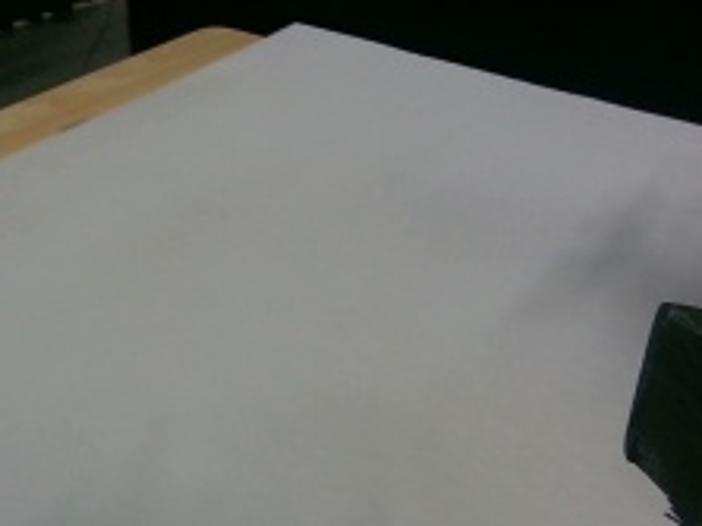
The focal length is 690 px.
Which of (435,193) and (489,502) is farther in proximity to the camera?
(435,193)

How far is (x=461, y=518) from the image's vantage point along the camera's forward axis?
0.248 meters

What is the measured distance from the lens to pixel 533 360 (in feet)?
1.047

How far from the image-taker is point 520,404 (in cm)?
29.7

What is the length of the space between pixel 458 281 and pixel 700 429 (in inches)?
10.83

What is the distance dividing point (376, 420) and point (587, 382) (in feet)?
0.319

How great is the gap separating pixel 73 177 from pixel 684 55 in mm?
640

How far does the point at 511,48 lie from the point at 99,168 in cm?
61.4

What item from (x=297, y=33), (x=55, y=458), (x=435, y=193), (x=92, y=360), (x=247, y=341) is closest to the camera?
(x=55, y=458)

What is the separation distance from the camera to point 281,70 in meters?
0.556

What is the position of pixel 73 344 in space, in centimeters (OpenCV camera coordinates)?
(-12.3, 3.6, 28.6)

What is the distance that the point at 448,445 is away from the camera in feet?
0.898

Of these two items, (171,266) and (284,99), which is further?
(284,99)

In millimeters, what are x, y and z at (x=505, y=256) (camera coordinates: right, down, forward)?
(79, -3, 382)

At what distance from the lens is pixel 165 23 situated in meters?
1.288

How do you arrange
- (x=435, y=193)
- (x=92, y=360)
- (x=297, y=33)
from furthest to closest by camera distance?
(x=297, y=33) > (x=435, y=193) > (x=92, y=360)

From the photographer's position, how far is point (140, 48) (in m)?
1.380

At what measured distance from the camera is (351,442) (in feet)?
0.876

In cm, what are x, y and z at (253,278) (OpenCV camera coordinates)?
(-4.9, 0.8, 34.0)

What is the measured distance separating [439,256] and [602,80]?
54.0cm

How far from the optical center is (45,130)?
46.9 centimetres

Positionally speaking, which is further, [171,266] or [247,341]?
[171,266]

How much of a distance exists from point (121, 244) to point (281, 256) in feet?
0.280
